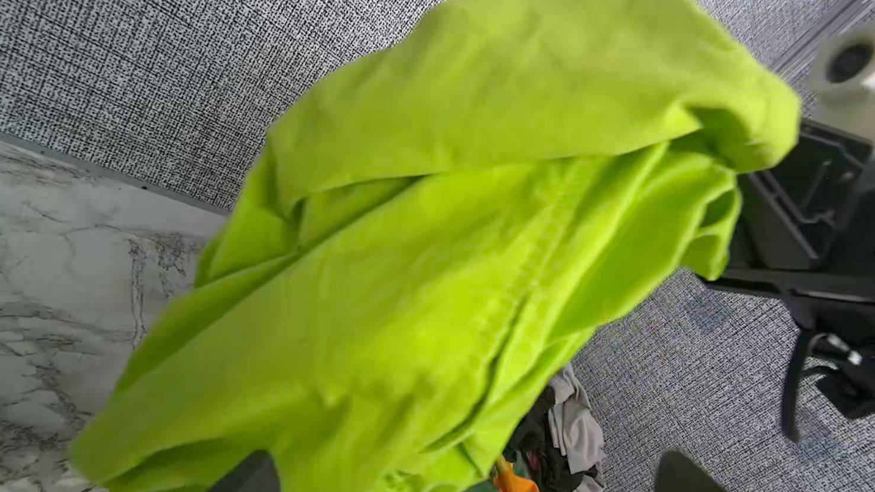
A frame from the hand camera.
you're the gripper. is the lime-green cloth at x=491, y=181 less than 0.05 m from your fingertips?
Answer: no
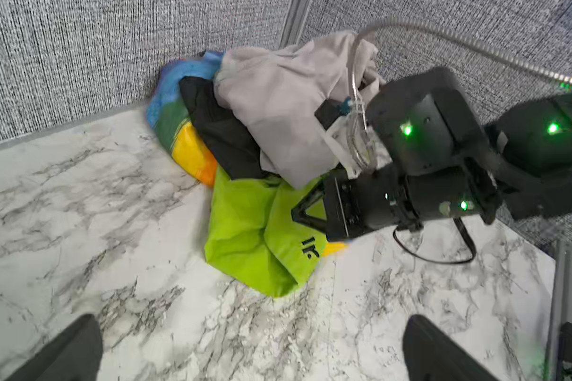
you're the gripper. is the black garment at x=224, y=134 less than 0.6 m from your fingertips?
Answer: yes
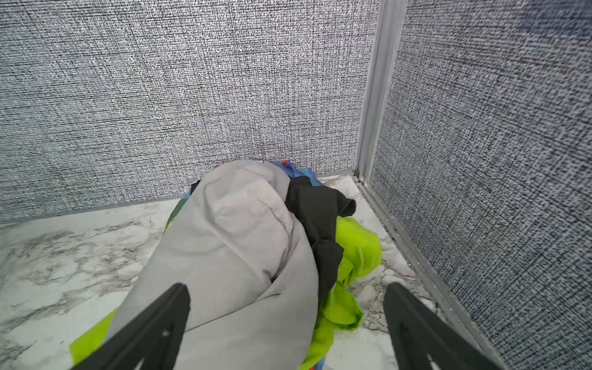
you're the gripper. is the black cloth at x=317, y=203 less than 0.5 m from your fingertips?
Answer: yes
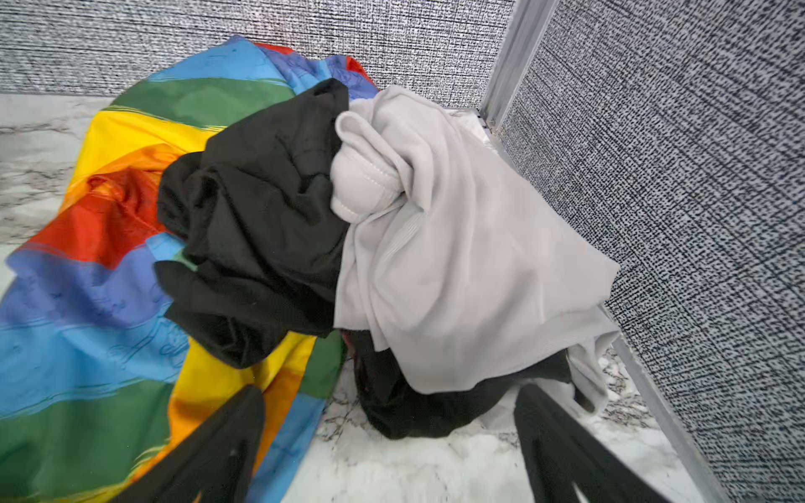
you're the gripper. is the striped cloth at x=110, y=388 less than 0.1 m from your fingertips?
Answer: no
